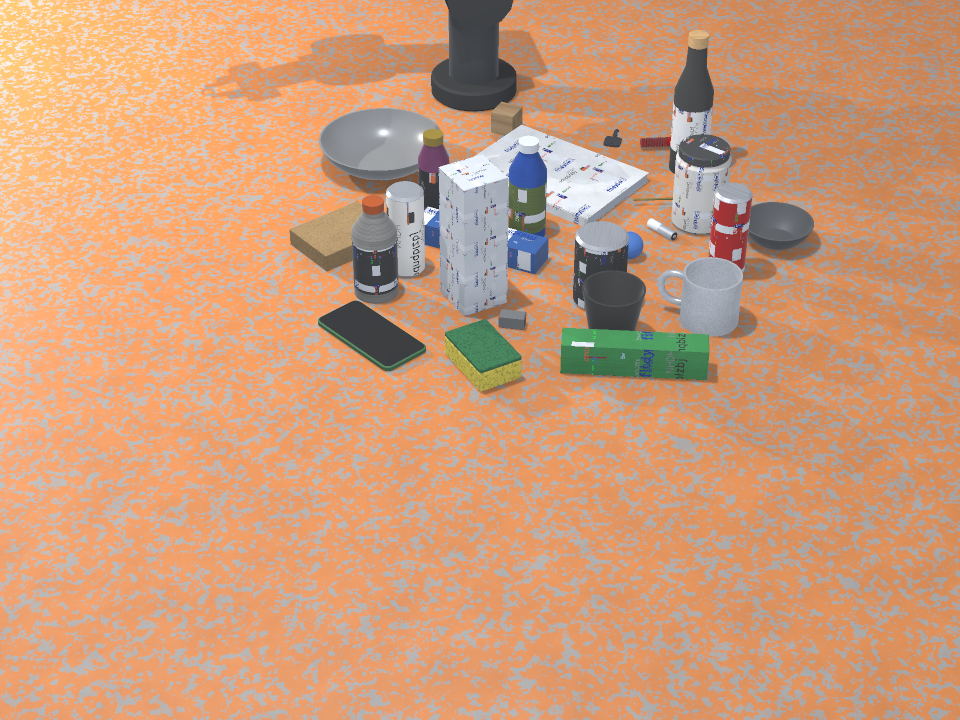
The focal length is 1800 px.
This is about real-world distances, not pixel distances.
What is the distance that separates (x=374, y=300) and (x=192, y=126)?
1.946 feet

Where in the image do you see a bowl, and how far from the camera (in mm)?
(779,225), 2686 mm

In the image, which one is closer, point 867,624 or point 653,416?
point 867,624

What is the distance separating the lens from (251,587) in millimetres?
2083

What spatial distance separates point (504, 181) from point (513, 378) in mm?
265

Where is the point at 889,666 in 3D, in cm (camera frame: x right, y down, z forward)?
(45.1, 33.8, 198.6)

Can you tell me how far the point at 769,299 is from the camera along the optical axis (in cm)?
254.6

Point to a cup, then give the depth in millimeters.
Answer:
(613, 300), 2480 millimeters

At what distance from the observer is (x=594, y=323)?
2.43 meters

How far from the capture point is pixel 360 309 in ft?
8.24

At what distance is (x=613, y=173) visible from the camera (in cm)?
278.8

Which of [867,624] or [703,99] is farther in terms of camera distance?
[703,99]

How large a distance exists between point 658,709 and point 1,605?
75.5 centimetres

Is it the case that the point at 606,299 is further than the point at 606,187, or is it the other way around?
the point at 606,187

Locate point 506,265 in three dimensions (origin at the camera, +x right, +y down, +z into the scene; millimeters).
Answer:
(37, -131, 2499)

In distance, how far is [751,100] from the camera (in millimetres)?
3006

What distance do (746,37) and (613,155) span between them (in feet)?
1.59

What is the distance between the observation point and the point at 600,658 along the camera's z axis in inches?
78.52

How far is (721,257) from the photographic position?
2562 millimetres
